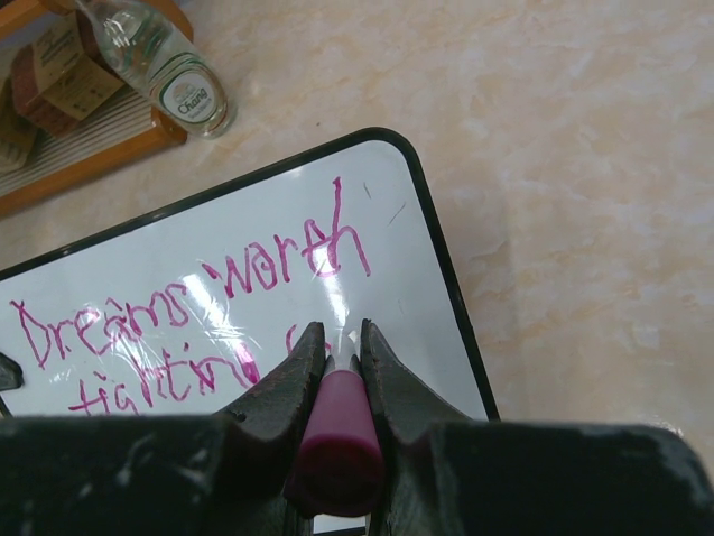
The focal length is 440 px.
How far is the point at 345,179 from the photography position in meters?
0.202

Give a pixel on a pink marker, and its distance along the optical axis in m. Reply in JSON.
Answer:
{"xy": [335, 431], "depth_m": 0.074}

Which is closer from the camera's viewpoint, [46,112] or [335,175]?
[335,175]

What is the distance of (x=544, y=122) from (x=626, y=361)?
17.5 centimetres

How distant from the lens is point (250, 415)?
79 mm

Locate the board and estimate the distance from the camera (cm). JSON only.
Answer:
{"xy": [133, 279], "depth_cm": 23.8}

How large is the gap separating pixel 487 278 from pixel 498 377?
66mm

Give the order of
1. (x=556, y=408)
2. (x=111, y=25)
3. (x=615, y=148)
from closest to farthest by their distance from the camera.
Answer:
(x=556, y=408) < (x=615, y=148) < (x=111, y=25)

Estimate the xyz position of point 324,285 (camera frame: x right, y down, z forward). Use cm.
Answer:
(-1.6, 0.9, 21.7)

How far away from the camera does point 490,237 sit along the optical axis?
0.306 meters

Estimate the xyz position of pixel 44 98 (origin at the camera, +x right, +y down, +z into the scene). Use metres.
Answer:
(-0.354, -0.192, 0.494)

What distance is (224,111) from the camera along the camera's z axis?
0.436m

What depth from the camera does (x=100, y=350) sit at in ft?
0.834

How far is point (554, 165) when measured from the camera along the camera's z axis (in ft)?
1.000

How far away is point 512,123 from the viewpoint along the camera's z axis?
0.328 meters

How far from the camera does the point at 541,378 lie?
26.4 centimetres

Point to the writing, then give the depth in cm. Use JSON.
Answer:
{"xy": [279, 268], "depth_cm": 21.9}

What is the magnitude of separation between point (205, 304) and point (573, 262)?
224 millimetres

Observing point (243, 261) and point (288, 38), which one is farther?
point (288, 38)

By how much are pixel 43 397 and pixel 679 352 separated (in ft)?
1.242
